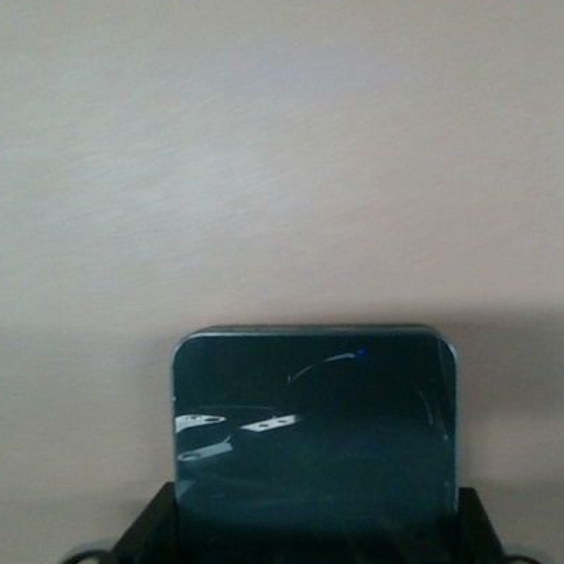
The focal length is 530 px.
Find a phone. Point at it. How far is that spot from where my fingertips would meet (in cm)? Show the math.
Where the fingertips would meet: pixel (324, 506), depth ≈ 16.4 cm
Phone: pixel (315, 434), depth ≈ 13.7 cm
Ahead = object depth - fingertip depth = 13.7 - 16.4 = -2.7 cm
Right of the fingertips ≈ 0.0 cm
Down from the fingertips ≈ -2.9 cm
Total distance = sqrt(ahead^2 + right^2 + down^2) = sqrt((-2.7)^2 + 0.0^2 + (-2.9)^2) = 4.0 cm
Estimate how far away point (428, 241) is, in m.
0.15
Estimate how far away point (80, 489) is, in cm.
15.8
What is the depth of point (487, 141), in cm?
15.2
